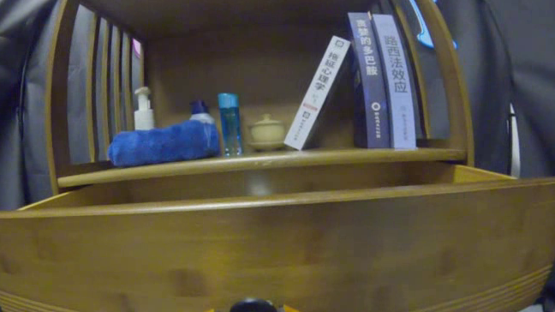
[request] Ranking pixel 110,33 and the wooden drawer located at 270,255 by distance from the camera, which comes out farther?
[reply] Pixel 110,33
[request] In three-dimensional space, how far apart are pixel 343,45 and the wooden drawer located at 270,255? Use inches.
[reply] 17.9 inches
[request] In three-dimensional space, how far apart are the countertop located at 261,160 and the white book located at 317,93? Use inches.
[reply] 9.4 inches
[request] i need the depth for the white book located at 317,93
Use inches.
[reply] 18.7 inches
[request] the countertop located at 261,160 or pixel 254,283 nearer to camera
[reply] Pixel 254,283
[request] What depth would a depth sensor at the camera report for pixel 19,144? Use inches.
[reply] 20.1 inches
